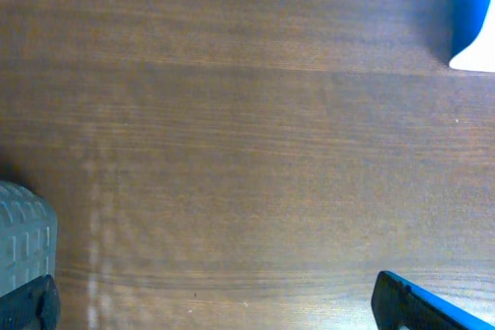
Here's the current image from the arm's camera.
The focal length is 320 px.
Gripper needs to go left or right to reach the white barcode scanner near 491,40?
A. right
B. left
A
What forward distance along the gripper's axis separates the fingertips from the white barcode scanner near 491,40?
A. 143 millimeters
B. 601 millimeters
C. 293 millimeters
C
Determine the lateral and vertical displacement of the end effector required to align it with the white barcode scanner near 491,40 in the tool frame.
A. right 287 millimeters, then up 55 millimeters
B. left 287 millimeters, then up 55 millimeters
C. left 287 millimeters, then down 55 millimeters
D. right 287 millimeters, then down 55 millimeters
A
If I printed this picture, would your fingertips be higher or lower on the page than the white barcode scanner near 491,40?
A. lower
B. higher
A
